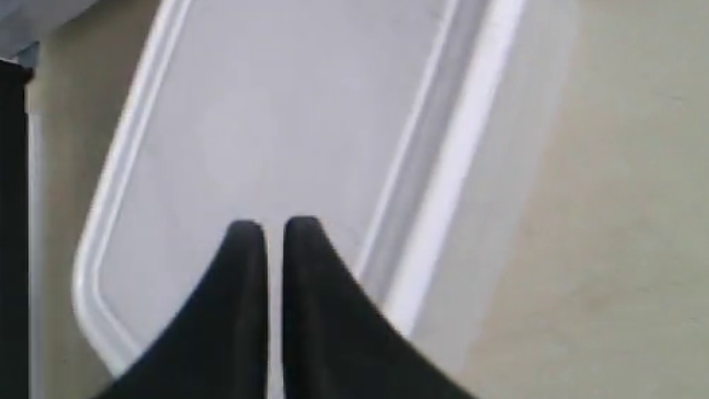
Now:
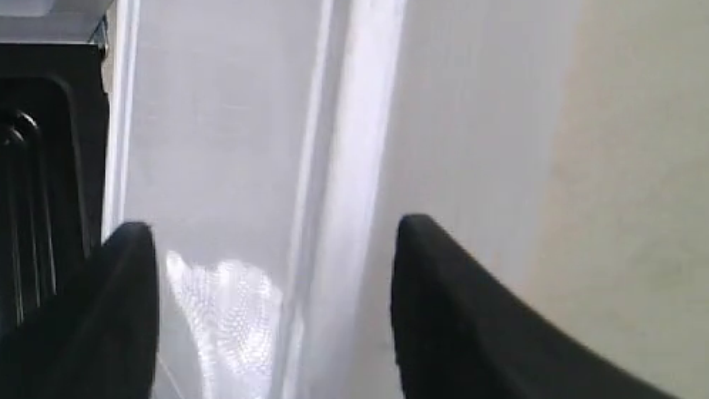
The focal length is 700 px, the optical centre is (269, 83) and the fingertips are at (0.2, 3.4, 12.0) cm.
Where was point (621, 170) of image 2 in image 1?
[569, 229]
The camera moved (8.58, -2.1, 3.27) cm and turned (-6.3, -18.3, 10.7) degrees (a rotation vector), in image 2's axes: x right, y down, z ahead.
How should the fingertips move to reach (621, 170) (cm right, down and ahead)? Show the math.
In image 1: (569, 229)
Lens distortion: small
Without the rotation = (569, 229) rotated by (6.3, 18.3, -10.7) degrees = (901, 80)
Parallax in x = 901 - 621 = 280 px
Pixels from centre = 901 - 269 = 632 px
Depth = (focal length · move right - pixels from centre · move ahead) / parallax = (700 · 8.58 - 632 · 3.27) / 280 = (6006 - 2066.64) / 280 = 3939.36 / 280 = 14.1 cm
Right of the camera = (x - centre x) · depth / focal length = (621 - 269) · 14.1 / 700 = 7.1 cm
Down from the camera = (y - centre y) · depth / focal length = (170 - 83) · 14.1 / 700 = 1.8 cm
From the fingertips = (right, down, depth) - fingertips = (7.1, 1.8, 14.1) - (0.2, 3.4, 12.0) = (6.9, -1.6, 2.1) cm
If I closed now, would that point be between the fingertips? no
